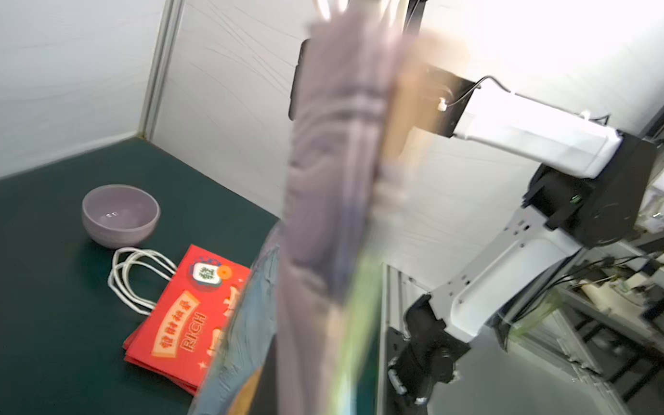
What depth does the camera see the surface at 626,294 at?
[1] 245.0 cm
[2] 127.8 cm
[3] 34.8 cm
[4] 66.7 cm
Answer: [2]
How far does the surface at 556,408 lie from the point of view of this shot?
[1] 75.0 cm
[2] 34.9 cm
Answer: [1]
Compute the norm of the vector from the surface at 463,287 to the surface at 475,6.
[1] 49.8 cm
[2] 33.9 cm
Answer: [1]
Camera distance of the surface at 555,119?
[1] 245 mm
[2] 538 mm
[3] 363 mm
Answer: [3]
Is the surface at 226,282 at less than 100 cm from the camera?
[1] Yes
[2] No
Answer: [1]
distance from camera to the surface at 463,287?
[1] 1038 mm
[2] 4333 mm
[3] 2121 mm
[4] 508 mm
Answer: [4]
